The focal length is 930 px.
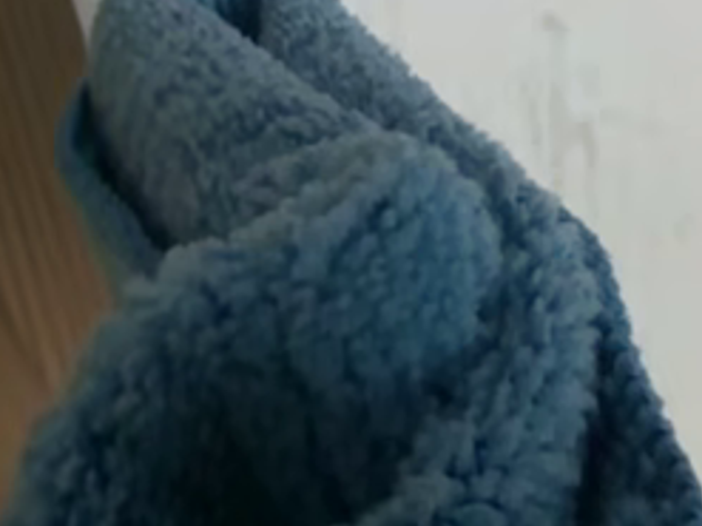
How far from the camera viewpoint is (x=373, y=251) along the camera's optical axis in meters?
0.071

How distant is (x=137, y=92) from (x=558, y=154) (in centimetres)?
20.3

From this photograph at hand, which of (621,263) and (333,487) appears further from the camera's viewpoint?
(621,263)

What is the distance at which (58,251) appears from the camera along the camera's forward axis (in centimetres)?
31.3

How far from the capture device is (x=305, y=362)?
7.0cm

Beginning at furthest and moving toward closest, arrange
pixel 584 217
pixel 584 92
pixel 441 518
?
pixel 584 217, pixel 584 92, pixel 441 518

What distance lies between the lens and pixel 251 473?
7.2 centimetres

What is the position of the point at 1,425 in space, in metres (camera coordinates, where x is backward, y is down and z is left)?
(-0.300, 0.052, 0.110)

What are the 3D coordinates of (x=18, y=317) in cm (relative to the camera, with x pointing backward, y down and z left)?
(-30.2, 1.8, 10.5)

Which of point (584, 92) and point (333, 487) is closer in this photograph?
point (333, 487)

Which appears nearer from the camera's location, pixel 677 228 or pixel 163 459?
pixel 163 459

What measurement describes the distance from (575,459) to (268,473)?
2.4cm

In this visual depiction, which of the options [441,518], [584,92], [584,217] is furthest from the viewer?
[584,217]

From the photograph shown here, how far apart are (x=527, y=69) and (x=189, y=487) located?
0.226m

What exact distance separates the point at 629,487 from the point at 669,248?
0.228 metres

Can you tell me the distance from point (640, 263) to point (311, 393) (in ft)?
0.786

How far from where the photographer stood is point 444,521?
0.209ft

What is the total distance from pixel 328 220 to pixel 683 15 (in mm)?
206

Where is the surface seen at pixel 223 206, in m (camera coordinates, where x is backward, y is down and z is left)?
(-0.085, -0.005, 0.011)

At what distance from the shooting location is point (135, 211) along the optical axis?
98 millimetres

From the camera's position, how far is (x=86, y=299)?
328 mm

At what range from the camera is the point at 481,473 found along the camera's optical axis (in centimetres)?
6.7

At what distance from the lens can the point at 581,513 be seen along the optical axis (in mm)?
71
